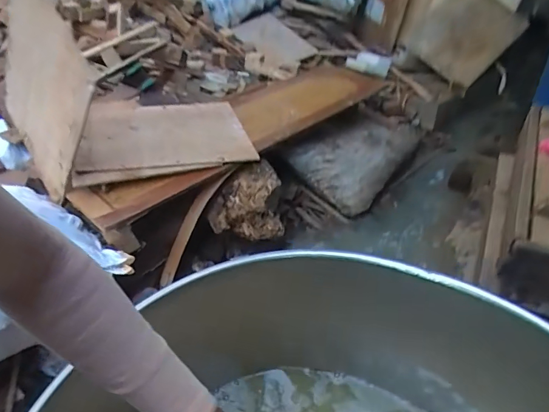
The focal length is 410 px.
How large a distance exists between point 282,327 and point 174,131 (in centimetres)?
102.3

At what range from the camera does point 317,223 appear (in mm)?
1947

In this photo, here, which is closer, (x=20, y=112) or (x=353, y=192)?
(x=20, y=112)

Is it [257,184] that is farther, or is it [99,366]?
[257,184]

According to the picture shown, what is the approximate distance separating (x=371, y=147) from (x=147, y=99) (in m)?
1.132

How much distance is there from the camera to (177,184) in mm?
1473

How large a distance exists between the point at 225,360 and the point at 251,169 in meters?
0.767

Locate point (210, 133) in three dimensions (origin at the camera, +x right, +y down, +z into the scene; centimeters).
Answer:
(-26.7, -30.1, 169.7)

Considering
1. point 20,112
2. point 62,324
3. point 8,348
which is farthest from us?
point 20,112

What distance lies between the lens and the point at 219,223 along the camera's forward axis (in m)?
1.638

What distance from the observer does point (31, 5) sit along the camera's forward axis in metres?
1.081

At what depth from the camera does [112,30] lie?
2.445m

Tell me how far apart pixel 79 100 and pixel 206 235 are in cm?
72.8

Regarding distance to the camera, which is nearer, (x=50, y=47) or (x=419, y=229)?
(x=50, y=47)

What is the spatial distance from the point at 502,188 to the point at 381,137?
4.547 ft

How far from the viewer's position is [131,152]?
1.498 meters

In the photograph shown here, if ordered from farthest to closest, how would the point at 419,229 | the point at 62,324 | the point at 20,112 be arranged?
the point at 419,229, the point at 20,112, the point at 62,324

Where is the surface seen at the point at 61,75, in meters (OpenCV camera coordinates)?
(-0.603, -0.368, 1.131)

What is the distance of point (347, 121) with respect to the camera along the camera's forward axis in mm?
2278

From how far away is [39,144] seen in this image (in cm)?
141.2

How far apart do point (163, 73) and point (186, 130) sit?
0.596 meters

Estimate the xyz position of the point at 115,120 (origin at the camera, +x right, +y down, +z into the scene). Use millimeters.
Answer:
(-664, -359, 1687)

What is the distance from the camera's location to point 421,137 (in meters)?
2.378
